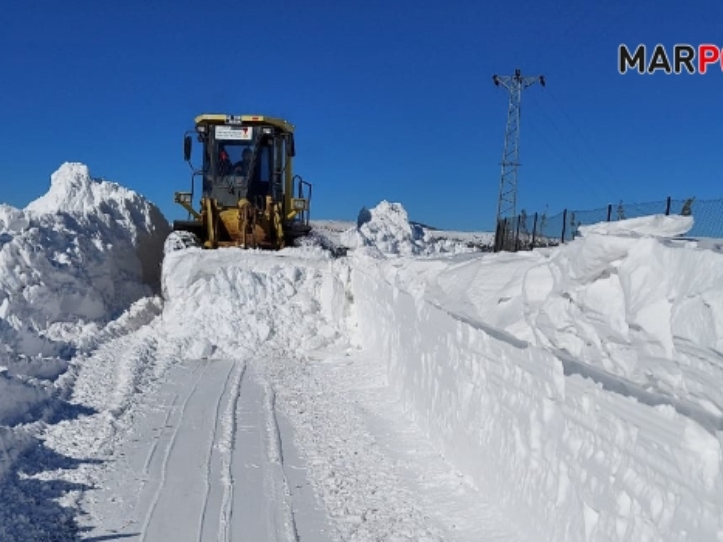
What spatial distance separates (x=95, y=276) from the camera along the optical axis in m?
15.6

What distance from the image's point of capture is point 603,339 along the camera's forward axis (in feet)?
12.9

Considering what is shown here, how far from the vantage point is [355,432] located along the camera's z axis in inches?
311

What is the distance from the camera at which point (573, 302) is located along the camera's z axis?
436 cm

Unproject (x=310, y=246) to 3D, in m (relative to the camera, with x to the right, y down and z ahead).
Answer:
(-1.08, -0.51, 16.18)

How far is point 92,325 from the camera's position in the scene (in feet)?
44.9

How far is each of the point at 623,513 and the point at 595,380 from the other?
2.05 feet

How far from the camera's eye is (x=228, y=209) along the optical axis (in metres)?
17.8

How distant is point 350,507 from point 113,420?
11.0 ft

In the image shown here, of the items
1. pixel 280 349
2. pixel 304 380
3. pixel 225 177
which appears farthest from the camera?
pixel 225 177

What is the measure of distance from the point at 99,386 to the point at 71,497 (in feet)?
13.0

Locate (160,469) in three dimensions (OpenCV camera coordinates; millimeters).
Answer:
(-1732, 1711, 6559)

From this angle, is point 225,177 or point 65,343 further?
point 225,177

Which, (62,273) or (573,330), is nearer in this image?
(573,330)

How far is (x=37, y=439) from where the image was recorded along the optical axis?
7.19m

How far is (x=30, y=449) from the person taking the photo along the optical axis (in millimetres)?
6715

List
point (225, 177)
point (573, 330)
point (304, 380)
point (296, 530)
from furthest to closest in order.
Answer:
1. point (225, 177)
2. point (304, 380)
3. point (296, 530)
4. point (573, 330)

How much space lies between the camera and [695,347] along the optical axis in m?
3.05

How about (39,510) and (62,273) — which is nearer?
(39,510)

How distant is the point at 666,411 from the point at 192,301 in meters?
11.7

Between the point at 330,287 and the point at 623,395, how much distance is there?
10937 mm

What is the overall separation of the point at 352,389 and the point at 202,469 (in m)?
3.76

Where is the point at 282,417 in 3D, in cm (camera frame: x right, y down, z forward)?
(-88, 163, 854)
